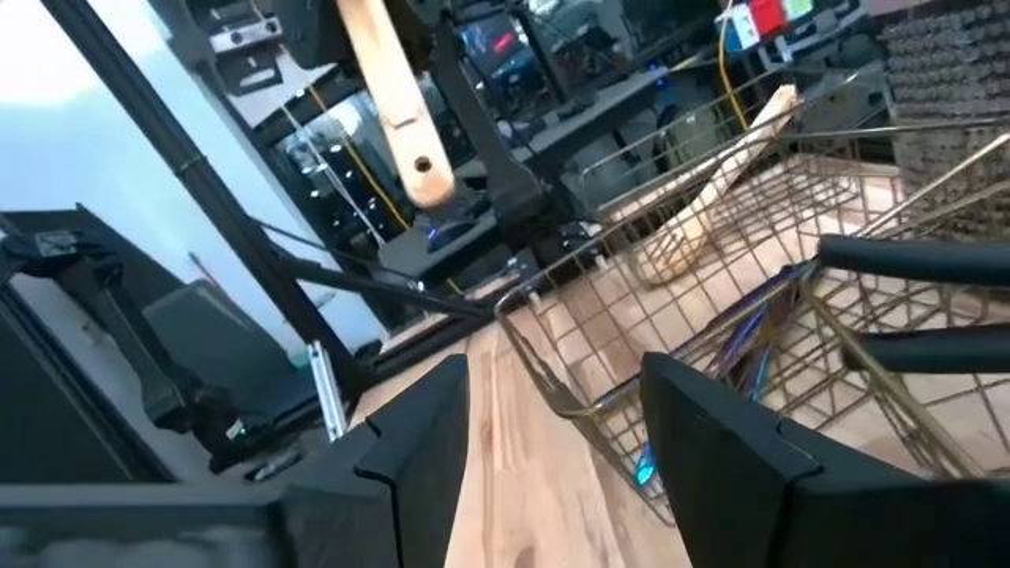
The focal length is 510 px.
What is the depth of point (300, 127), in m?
3.702
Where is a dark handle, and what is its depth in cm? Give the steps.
Position in the image: (955, 349)
Opposite edges: (932, 329), (934, 372)
Apparent size = √((934 - 932)² + (372 - 329)²) = 43 px
Physical size ≈ 1.6 cm
Depth = focal length × physical size / apparent size = 510 × 1.6 / 43 = 19.0 cm
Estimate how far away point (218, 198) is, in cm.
67.6
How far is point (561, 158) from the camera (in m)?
1.148
